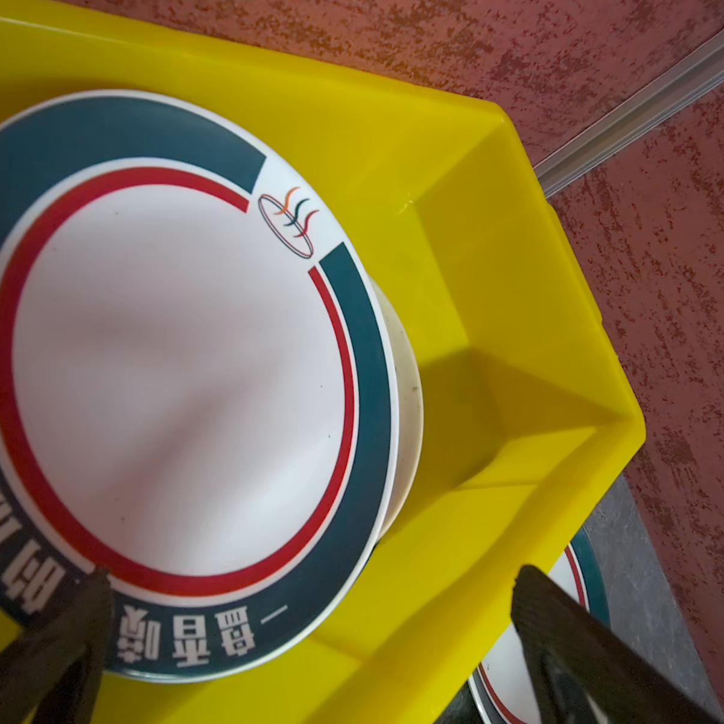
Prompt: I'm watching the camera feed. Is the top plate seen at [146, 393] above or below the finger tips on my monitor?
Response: Above

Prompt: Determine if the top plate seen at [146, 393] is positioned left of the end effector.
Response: Yep

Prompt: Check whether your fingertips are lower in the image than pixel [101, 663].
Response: Nope

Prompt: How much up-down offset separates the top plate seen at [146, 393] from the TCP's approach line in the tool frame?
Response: Up 16 mm

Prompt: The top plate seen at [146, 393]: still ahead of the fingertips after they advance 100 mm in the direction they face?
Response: Nope

